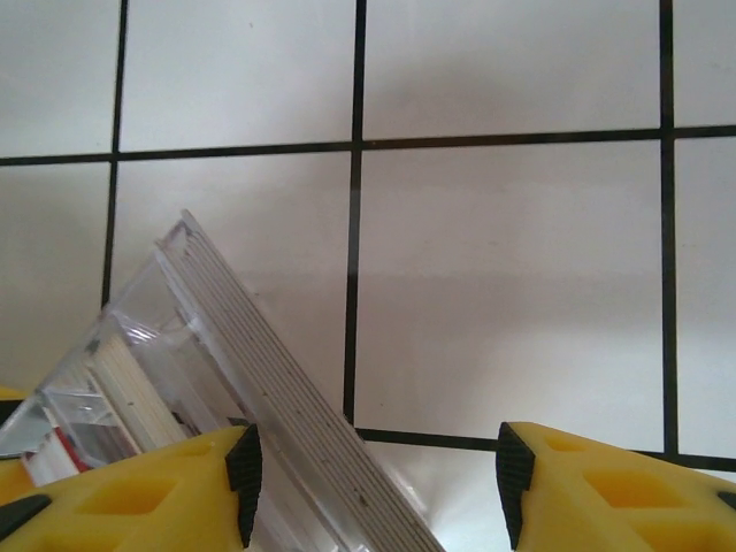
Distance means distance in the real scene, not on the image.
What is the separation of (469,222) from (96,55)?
167mm

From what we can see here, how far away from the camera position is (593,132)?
145 mm

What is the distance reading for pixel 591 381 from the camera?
0.141 metres

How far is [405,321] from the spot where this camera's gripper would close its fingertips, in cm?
6.5

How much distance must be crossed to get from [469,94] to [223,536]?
0.475ft

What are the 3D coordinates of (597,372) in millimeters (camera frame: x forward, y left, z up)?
(141, -72, -28)

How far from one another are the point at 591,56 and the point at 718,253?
2.90 inches

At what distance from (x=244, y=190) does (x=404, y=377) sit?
0.294ft

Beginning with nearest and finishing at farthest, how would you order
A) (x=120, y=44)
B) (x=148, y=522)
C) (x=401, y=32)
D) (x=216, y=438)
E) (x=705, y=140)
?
(x=148, y=522), (x=216, y=438), (x=705, y=140), (x=401, y=32), (x=120, y=44)

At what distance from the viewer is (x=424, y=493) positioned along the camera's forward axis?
149mm

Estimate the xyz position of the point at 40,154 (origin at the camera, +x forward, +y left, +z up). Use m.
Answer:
(0.188, 0.137, 0.053)

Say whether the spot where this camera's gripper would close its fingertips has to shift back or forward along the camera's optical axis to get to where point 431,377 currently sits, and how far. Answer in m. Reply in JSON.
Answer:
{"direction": "forward", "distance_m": 0.058}

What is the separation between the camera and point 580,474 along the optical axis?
0.221ft

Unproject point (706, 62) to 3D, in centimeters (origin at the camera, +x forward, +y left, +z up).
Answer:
(14.0, -10.6, 6.8)

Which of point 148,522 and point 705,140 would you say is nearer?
point 148,522

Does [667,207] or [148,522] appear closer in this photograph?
[148,522]

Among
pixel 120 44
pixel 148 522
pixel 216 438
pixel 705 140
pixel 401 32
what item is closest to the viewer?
pixel 148 522

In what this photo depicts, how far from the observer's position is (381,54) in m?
0.161

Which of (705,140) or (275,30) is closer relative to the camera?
(705,140)

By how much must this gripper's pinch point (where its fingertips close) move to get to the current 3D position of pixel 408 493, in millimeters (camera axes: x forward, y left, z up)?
(57, -12, -36)

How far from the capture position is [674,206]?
0.139m

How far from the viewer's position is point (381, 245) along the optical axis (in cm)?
15.7

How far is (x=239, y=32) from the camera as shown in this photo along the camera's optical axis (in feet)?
0.568

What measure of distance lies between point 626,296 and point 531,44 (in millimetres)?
89

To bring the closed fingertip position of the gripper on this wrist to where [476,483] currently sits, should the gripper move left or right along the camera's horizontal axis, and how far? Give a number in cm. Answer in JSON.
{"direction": "right", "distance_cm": 3.3}

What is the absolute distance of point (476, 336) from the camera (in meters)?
0.149
